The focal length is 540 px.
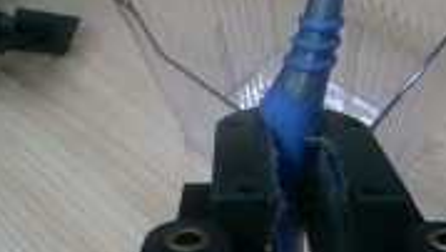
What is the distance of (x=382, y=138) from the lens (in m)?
0.18

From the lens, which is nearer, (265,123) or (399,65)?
(265,123)

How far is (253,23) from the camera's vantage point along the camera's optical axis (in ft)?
0.92

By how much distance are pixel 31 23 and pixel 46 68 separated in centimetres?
3.7

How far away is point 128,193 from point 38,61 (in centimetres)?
11.3

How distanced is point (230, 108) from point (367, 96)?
0.12 metres

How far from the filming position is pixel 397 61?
247 mm

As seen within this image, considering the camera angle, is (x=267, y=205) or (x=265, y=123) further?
(x=265, y=123)

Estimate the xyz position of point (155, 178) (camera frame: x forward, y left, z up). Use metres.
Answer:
(0.275, 0.034, -0.027)

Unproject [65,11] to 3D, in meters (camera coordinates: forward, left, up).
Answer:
(0.355, 0.102, 0.075)

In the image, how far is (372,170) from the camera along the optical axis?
0.270 ft

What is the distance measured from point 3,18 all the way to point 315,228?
0.24 m

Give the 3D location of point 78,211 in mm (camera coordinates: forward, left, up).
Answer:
(272, 72, -42)

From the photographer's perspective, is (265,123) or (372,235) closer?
(372,235)

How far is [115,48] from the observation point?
326mm

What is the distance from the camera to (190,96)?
215 millimetres

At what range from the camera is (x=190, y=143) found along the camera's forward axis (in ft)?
0.92

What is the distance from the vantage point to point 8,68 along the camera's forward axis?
33.1cm

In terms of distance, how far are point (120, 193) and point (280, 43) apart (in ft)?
0.40

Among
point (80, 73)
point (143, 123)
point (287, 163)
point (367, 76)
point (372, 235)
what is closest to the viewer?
point (372, 235)

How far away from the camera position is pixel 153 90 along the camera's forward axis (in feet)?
1.00

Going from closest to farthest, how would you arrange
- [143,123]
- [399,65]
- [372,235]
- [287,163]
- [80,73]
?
[372,235] → [287,163] → [399,65] → [143,123] → [80,73]

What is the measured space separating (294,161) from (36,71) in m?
0.26
